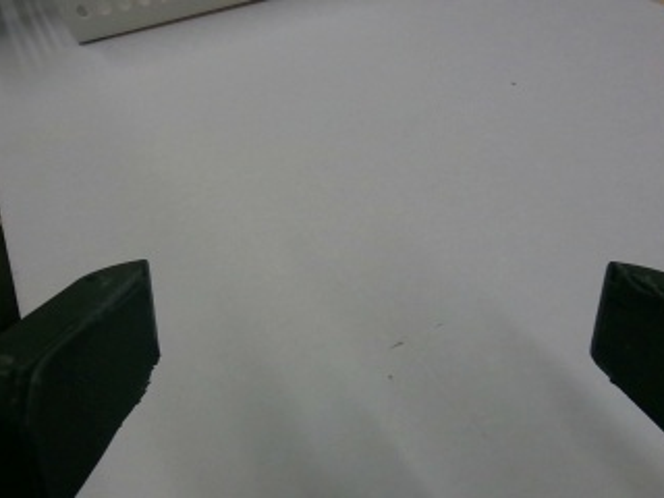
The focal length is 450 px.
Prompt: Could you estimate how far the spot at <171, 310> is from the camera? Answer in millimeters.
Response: It's roughly 186 millimeters from the lens.

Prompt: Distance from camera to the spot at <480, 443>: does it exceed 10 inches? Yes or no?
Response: no

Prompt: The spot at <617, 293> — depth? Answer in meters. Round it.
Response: 0.08 meters, roughly.

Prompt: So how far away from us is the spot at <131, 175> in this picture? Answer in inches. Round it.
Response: Maybe 10 inches.

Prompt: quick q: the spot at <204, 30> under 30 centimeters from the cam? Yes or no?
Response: no

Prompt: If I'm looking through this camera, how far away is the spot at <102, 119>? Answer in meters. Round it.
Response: The camera is 0.28 meters from the spot at <102, 119>.

